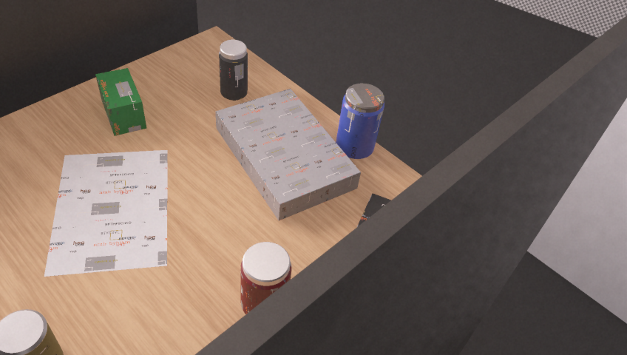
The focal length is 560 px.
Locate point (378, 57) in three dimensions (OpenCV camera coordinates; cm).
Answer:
(33.4, -61.4, 287.2)

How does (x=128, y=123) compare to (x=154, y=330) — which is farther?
(x=128, y=123)

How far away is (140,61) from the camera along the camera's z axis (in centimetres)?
141.4

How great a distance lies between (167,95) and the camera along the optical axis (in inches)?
52.61

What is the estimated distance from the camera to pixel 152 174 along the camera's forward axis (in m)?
1.168

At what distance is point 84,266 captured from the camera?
3.311ft

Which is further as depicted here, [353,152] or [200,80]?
[200,80]

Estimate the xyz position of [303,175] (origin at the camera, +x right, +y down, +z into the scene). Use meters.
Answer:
(-0.020, -0.004, 1.134)

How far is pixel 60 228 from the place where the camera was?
1.058 metres

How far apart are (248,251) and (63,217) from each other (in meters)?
0.413

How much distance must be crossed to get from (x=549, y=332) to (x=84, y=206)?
5.109 ft

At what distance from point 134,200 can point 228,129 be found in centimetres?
24.5

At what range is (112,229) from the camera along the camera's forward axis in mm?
1068

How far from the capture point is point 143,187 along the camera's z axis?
3.750 feet

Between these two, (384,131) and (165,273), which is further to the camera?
(384,131)

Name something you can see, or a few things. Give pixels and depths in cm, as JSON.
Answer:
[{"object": "jar", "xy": [233, 69], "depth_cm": 127.2}, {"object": "box", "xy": [121, 101], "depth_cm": 119.2}]

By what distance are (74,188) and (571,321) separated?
1.664m

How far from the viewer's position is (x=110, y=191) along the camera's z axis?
3.704 feet
